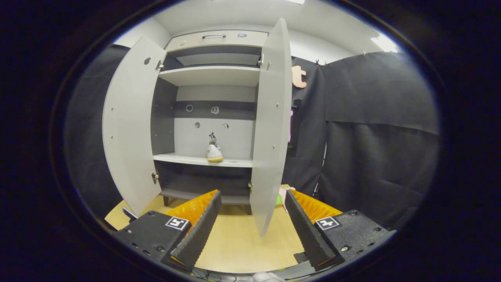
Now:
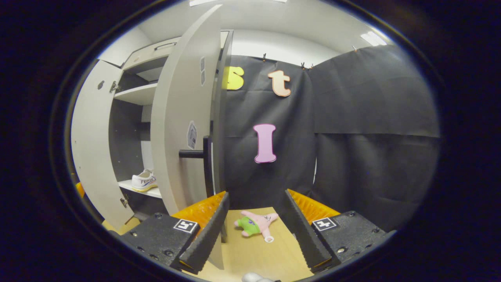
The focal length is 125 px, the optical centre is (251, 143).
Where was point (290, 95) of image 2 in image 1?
[306, 87]
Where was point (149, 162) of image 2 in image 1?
[182, 138]
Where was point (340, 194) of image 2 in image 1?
[346, 175]
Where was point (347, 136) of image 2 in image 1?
[354, 125]
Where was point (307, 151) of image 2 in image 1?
[319, 136]
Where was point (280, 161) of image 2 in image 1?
[296, 143]
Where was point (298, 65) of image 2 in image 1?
[313, 62]
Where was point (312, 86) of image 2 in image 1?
[324, 81]
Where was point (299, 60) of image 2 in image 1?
[314, 58]
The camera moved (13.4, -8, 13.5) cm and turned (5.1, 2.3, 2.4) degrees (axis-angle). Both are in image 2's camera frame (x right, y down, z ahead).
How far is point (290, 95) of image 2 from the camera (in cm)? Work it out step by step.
In image 1: (306, 87)
Lens distortion: too large to triangulate
Estimated depth ≈ 91.3 cm
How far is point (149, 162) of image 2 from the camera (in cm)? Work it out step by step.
In image 1: (182, 138)
Lens distortion: too large to triangulate
Estimated depth ≈ 55.0 cm
